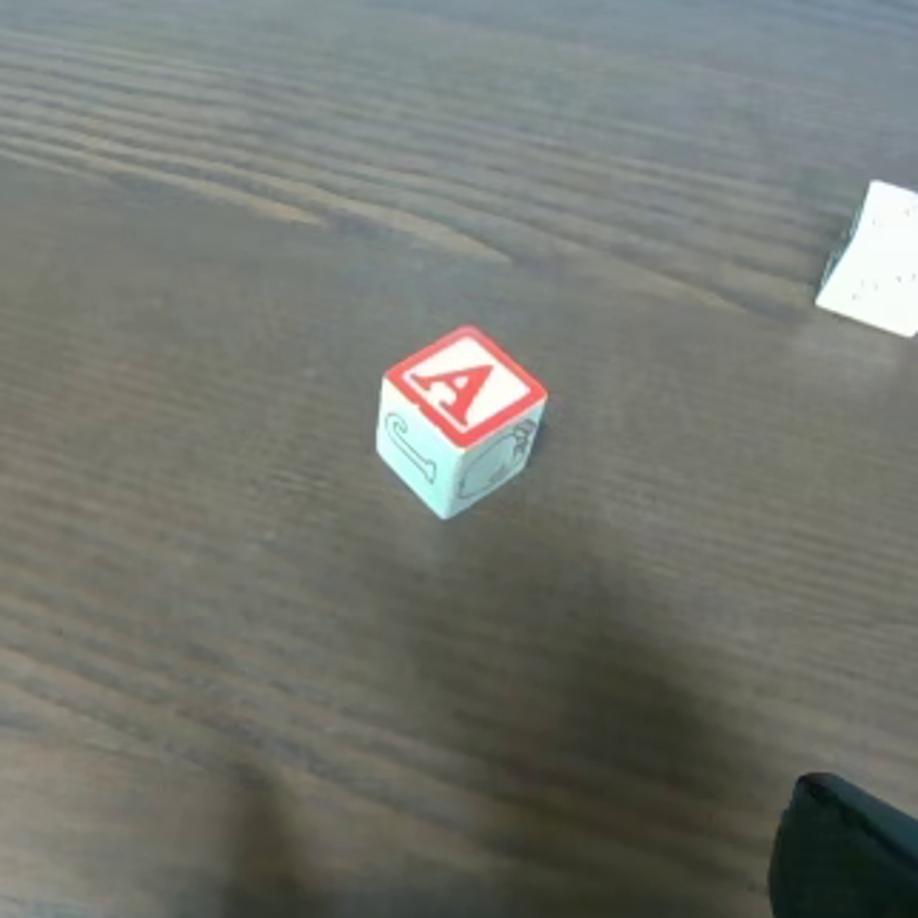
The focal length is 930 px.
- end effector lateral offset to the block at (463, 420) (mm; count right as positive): 29
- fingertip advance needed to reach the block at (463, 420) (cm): 13.3
